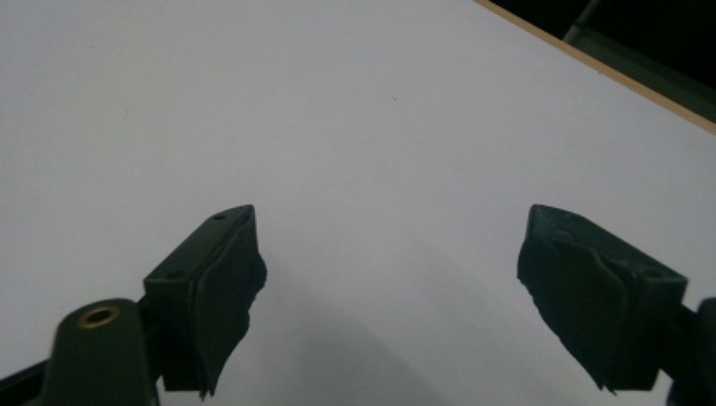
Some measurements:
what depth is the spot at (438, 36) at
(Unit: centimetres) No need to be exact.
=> ~31 cm
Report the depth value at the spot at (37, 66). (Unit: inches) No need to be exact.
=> ~7 in
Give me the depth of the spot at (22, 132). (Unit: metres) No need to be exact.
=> ~0.15 m
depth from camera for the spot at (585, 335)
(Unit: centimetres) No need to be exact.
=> ~7 cm
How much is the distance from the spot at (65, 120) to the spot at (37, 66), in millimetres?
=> ~42 mm
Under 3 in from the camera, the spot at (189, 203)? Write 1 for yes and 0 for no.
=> 0
